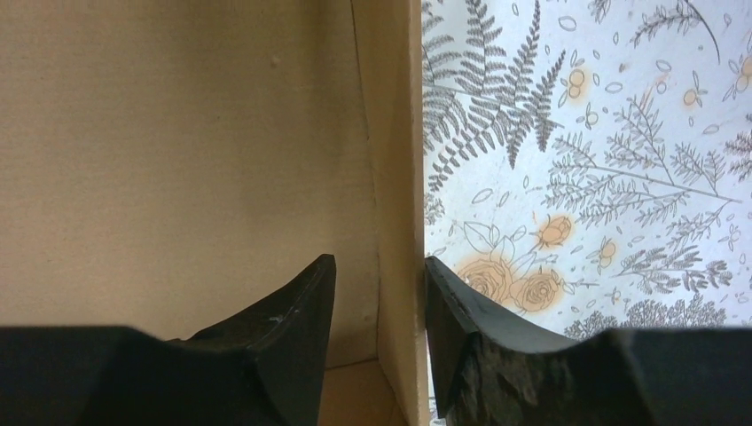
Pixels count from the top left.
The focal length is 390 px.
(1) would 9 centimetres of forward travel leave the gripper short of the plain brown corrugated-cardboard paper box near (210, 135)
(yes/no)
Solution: No
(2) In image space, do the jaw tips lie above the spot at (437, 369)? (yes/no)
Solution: Yes.
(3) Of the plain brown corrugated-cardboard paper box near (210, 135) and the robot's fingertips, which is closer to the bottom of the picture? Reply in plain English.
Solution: The robot's fingertips are nearer the bottom of the picture than the plain brown corrugated-cardboard paper box near (210, 135).
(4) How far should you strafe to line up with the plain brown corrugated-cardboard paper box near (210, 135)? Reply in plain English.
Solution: The horizontal offset in the image from the tool tip to the plain brown corrugated-cardboard paper box near (210, 135) is 6.9 centimetres to the left.
